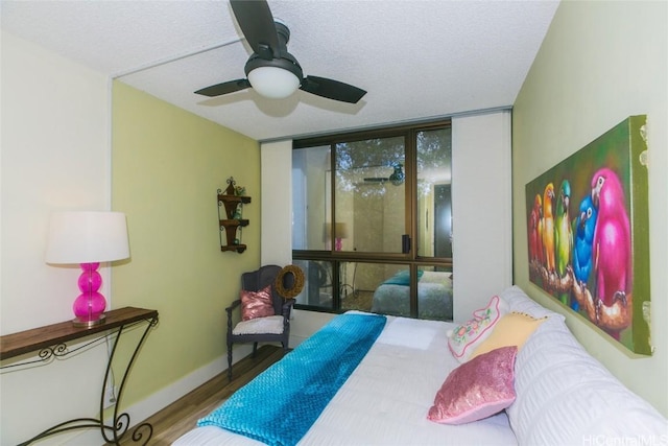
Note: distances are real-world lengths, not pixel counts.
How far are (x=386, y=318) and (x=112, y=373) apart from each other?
2160 millimetres

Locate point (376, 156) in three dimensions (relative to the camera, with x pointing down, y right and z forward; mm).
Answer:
(-753, 477, 3355)

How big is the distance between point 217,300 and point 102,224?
1.55m

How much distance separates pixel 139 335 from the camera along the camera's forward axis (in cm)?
238

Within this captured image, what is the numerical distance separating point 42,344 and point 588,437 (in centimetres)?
237

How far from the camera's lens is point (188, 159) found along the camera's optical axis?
280cm

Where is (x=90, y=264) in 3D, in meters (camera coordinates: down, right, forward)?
(0.27, -1.58, 1.92)

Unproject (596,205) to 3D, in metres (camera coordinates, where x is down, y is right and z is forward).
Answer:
(-0.07, 0.98, 1.11)

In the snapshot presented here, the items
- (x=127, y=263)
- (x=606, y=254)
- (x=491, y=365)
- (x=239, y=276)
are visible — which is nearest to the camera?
(x=606, y=254)

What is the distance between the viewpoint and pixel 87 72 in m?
2.06

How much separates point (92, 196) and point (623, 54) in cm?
289

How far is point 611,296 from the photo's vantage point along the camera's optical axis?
1011mm

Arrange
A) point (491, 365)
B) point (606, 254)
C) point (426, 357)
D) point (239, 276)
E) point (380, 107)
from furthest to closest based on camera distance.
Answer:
point (239, 276), point (380, 107), point (426, 357), point (491, 365), point (606, 254)

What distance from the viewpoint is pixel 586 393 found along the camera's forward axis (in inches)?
35.8

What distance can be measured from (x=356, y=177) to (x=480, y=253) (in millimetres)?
1528

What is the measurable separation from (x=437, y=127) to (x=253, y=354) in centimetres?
319

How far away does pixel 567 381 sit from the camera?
100 centimetres

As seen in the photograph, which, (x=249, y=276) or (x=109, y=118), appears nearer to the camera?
(x=109, y=118)

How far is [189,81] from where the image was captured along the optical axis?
7.34ft

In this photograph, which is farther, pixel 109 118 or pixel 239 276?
pixel 239 276

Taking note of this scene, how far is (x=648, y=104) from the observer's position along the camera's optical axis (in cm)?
87

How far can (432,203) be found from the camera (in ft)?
10.2
